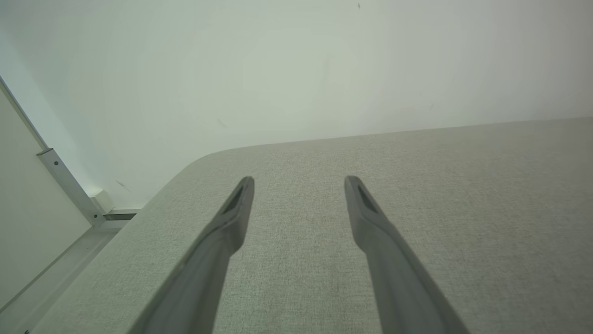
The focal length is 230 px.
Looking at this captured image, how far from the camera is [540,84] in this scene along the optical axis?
0.538 metres

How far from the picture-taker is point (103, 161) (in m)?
0.783

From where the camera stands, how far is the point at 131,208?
0.881 m

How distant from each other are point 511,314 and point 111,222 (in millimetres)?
1105

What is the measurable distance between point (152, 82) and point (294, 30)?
1.395 feet

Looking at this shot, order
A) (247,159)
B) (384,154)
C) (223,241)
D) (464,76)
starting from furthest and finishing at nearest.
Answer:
(464,76), (247,159), (384,154), (223,241)

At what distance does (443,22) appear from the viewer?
1.634 feet

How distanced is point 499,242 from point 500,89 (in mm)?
556

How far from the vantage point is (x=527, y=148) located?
1.065 ft

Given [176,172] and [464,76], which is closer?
[464,76]

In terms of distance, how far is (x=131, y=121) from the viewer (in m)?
0.697

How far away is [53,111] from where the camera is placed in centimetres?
70.3

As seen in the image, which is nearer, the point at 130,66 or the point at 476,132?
the point at 476,132

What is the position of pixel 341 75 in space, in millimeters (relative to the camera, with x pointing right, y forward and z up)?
(112, 578, 262)

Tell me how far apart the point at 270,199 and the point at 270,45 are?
436mm

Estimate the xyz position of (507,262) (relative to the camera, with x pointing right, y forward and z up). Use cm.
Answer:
(18.4, 19.1, -7.5)

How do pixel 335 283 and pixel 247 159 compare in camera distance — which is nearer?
pixel 335 283

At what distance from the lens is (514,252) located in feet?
0.645

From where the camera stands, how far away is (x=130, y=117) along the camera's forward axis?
0.691m

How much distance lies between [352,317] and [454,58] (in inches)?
24.80

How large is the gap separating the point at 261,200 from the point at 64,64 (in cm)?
79.6

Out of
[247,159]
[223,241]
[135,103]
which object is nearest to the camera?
[223,241]

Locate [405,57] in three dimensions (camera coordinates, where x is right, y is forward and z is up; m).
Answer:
(0.263, 0.543, 0.291)
